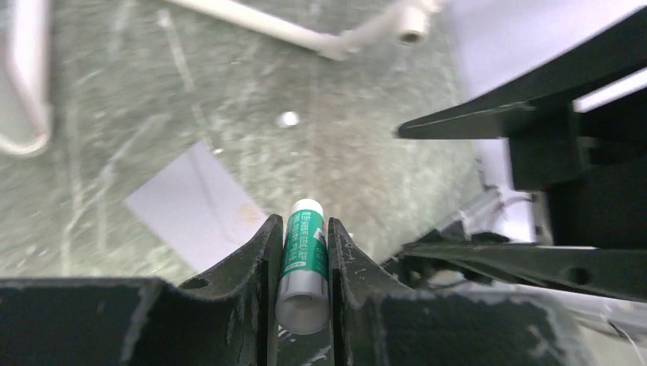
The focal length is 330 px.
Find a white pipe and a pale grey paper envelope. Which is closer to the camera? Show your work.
White pipe: at (25, 62), depth ≈ 29.0 cm
Pale grey paper envelope: at (191, 203), depth ≈ 39.1 cm
Comparison: 29.0 < 39.1
Answer: white pipe
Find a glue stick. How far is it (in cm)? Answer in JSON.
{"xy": [302, 299], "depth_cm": 11.0}
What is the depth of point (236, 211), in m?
0.422
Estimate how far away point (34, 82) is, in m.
0.294
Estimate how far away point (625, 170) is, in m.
0.147
